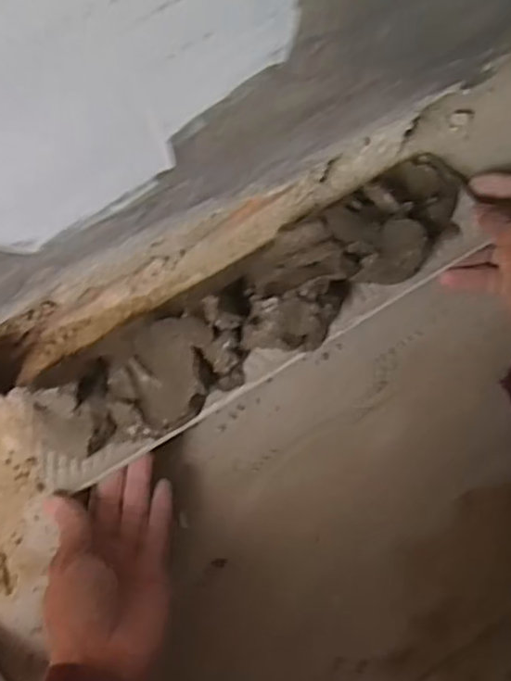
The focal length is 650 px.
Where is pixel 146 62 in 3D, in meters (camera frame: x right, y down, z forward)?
(-0.032, -0.081, 0.186)

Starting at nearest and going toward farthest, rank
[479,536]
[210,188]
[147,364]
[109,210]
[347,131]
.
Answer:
[109,210], [210,188], [347,131], [147,364], [479,536]

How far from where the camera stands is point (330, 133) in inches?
13.54

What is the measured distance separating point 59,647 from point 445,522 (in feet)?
0.94

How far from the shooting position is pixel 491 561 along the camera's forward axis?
496 mm

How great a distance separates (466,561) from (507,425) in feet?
0.35

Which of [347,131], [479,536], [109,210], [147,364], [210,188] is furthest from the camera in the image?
[479,536]

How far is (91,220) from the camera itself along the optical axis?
0.28 meters

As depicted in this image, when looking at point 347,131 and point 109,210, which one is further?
point 347,131

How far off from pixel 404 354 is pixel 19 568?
33.1 cm

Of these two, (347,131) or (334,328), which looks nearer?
(347,131)

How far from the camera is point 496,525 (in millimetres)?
496

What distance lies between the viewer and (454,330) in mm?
510

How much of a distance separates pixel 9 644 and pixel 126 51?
44.1cm

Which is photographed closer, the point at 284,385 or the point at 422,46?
the point at 422,46

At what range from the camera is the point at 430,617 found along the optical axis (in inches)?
19.42

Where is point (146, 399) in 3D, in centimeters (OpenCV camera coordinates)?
(-7.6, 4.1, 45.2)

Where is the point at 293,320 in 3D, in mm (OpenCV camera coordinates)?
(26, -14, 446)

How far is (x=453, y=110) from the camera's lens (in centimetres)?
54.4

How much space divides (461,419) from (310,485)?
12.7 cm

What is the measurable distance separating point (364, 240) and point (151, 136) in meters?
0.25

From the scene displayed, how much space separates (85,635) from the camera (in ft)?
1.27

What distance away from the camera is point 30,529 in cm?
47.9
